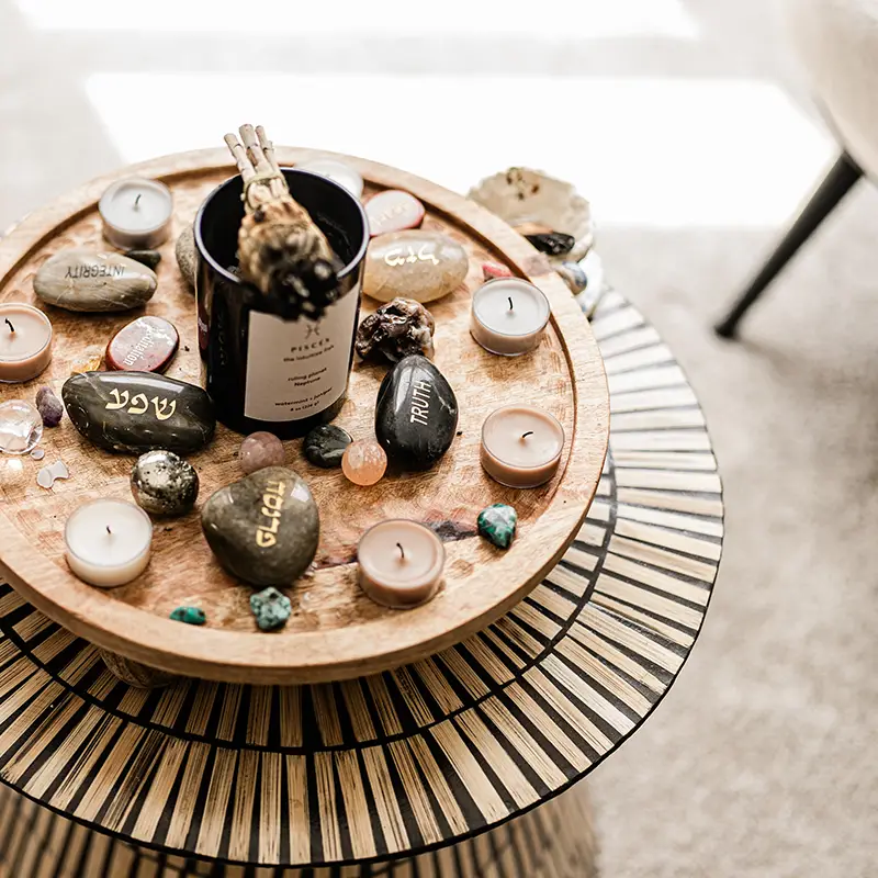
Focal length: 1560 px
What width must the gripper clear to close on the black candle jar? Report lengths in metres.
Around 0.071 metres, I'd say.
What width must the gripper clear to close on the gray speckled stone at <263, 527>? Report lengths in metres.
Around 0.053 metres, I'd say.
What width must the gripper clear to close on the dried flower bundle? Report lengths in metres.
Around 0.032 metres, I'd say.
If you measured straight from the smooth river rock at <139, 412> to the gray speckled stone at <263, 527> with a ruler, what would you get? Report lengths in metres.
My estimate is 0.085 metres.
Let me know the length of the smooth river rock at <139, 412>. Report lengths in metres.
Looks like 0.072 metres.
